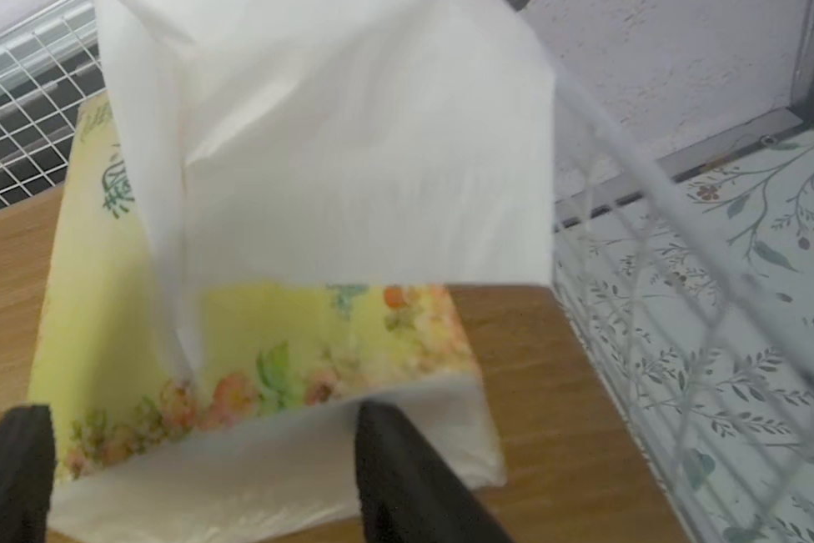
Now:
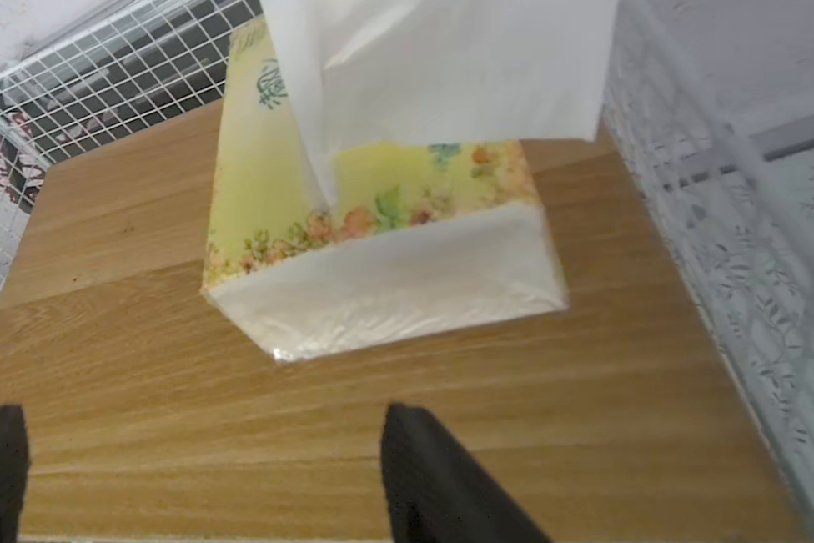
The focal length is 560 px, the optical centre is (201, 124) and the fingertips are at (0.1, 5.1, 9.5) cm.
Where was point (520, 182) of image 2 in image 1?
[450, 337]
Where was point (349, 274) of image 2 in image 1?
[223, 469]
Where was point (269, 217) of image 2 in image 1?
[108, 388]
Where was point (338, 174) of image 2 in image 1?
[204, 321]
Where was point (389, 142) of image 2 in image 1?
[271, 276]
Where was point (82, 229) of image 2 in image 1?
out of view
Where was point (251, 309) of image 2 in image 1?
[86, 518]
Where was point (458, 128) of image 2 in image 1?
[365, 266]
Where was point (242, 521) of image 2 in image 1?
out of view
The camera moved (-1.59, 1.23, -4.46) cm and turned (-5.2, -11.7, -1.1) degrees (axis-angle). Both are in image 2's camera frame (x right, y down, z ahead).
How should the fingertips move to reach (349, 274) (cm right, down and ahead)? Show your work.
Match in image 1: (223, 469)
Lens distortion: small
Corrected for the turn = (223, 469) rotated by (5.2, 11.7, 1.1) degrees = (330, 412)
Disparity in y = 412 − 274 = 138 px
Pixels from centre = 412 − 124 = 288 px
Depth = (focal length × move down − pixels from centre × move ahead) / disparity = (560 × 1.23 − 288 × (-4.46)) / 138 = (688.8 − (-1284.48)) / 138 = 1973.28 / 138 = 14.3 cm
Right of the camera ≈ 3.8 cm
Down from the camera ≈ 3.6 cm
Offset = (right, down, depth) − fingertips = (3.8, 3.6, 14.3) − (0.1, 5.1, 9.5) = (3.7, -1.5, 4.8) cm
Between the fingers? no
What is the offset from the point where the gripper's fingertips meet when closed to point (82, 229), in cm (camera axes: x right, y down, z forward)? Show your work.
Match in image 1: out of view, so can't triangulate
Estimated depth ≈ 30.7 cm
Right of the camera ≈ -6.5 cm
Down from the camera ≈ 5.4 cm
Offset = (right, down, depth) − fingertips = (-6.5, 5.4, 30.7) − (0.1, 5.1, 9.5) = (-6.6, 0.3, 21.2) cm
Between the fingers? no
